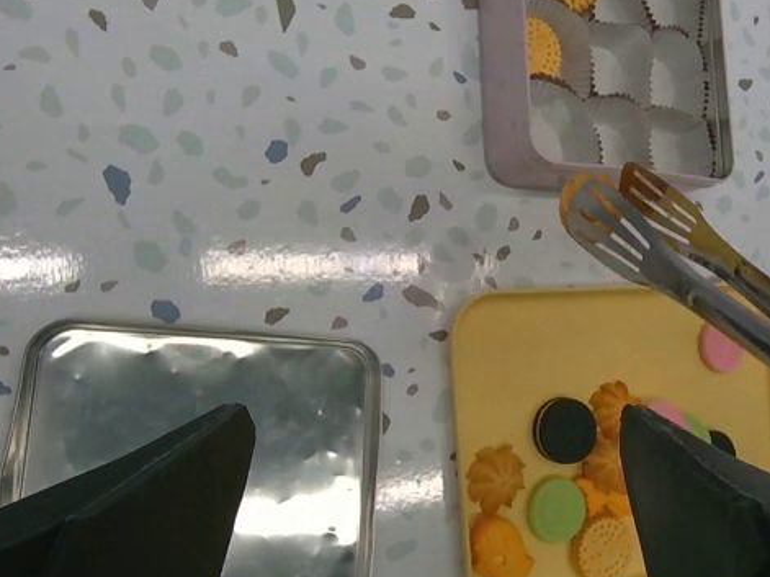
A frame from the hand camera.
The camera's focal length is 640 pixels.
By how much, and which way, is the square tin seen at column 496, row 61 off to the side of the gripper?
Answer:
Right: 29 mm
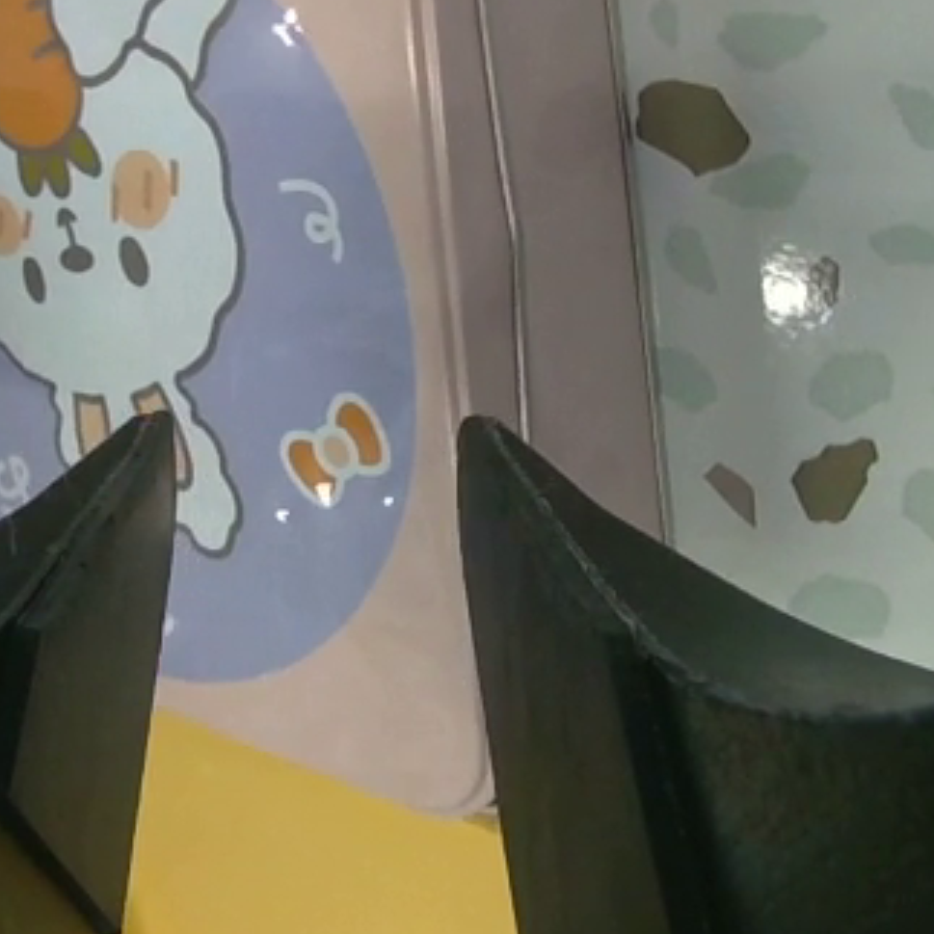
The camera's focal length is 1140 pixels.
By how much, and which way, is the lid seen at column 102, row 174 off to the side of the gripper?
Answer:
Left: 39 mm
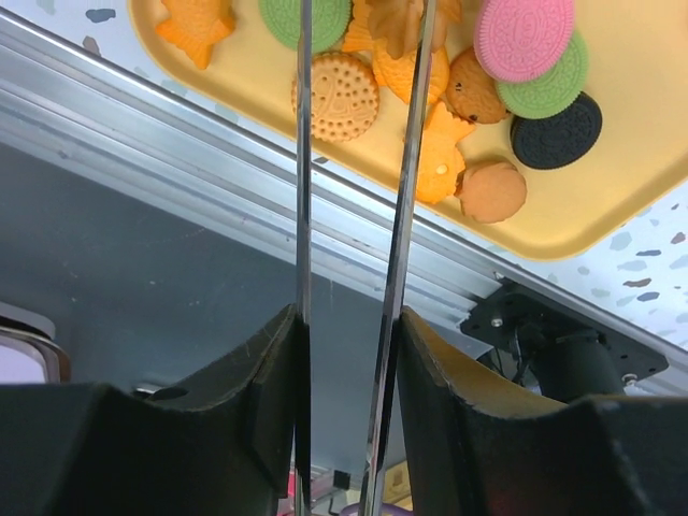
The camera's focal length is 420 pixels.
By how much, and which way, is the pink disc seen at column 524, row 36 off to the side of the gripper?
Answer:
Right: 77 mm
